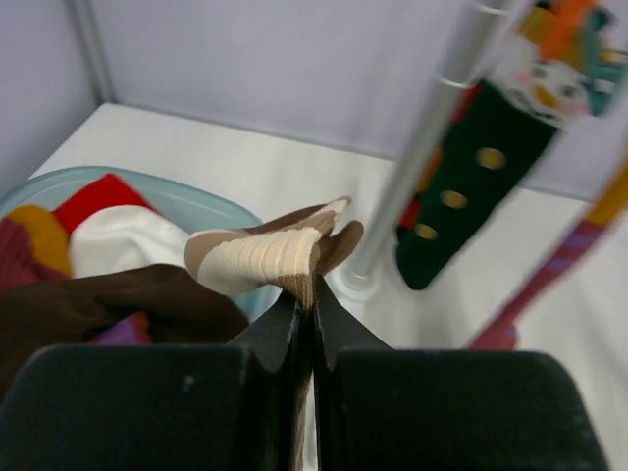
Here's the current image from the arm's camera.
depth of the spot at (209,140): 56.6 cm.
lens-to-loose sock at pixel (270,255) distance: 12.0 cm.
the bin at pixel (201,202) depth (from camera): 37.9 cm.
